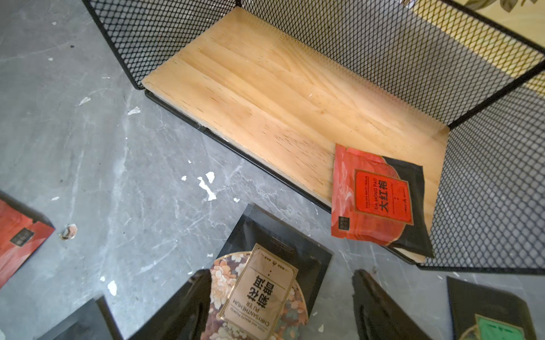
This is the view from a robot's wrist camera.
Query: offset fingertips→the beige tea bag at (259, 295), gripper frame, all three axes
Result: 1.3 centimetres left; 3.7 centimetres down; 1.6 centimetres forward.
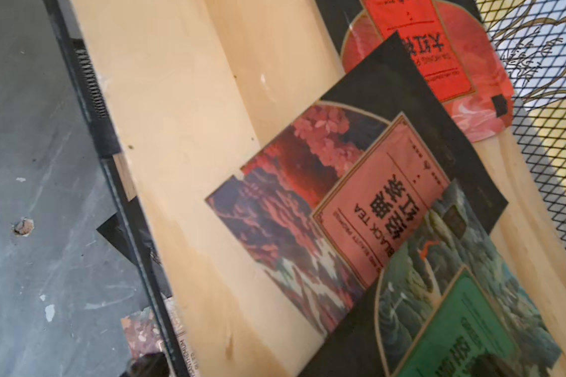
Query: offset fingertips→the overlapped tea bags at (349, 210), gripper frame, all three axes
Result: 1.0 centimetres right; 3.3 centimetres up; 2.7 centimetres forward.
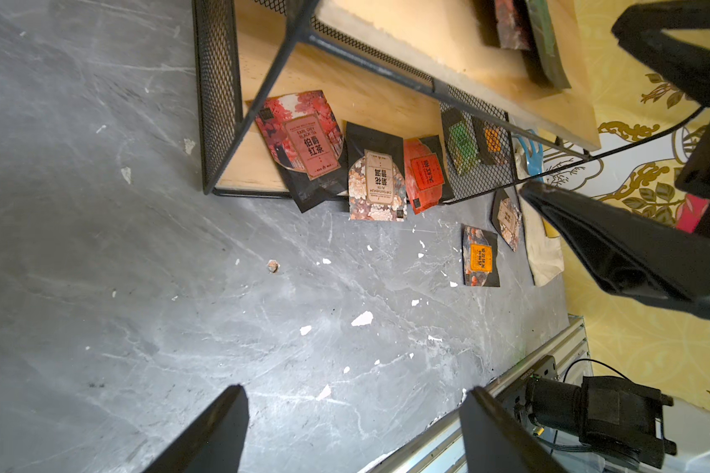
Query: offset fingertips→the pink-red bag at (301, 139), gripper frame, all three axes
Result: 4.2 centimetres left; 5.4 centimetres up; 18.8 centimetres forward.
